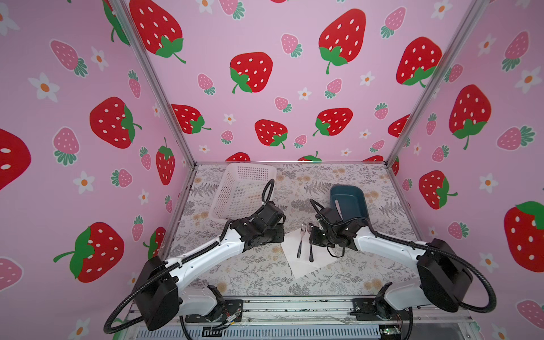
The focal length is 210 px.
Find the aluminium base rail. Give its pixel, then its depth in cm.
(263, 318), 74.5 cm
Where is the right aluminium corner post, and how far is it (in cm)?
(417, 123), 103.6 cm
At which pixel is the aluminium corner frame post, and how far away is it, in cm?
(190, 148), 119.4 cm
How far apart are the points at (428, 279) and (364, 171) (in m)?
0.835
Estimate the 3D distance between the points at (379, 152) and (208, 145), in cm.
99.8
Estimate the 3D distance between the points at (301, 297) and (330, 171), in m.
0.689
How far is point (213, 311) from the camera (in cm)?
64.9
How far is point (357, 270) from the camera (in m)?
0.847
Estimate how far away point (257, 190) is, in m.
1.103
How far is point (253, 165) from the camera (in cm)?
109.3
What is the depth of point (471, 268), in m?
0.392
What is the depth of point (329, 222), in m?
0.680
